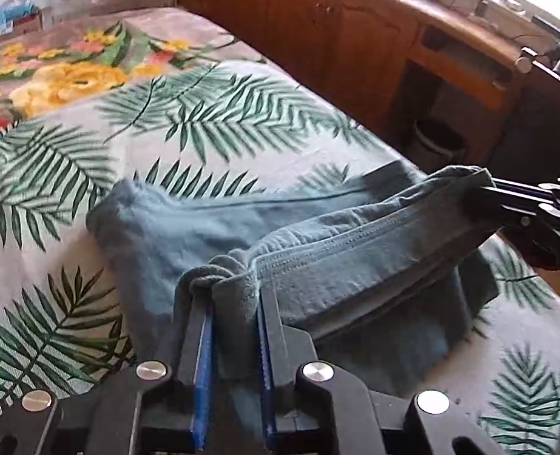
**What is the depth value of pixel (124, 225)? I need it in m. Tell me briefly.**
The distance between the lens and pixel (124, 225) is 0.180 m.

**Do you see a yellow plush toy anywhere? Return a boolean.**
false

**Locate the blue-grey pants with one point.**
(341, 250)

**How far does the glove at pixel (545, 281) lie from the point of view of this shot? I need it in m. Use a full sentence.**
This image doesn't seem to have a glove in it.

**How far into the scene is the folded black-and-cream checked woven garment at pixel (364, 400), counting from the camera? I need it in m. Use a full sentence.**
I'd need a view that shows the folded black-and-cream checked woven garment, and this one doesn't.

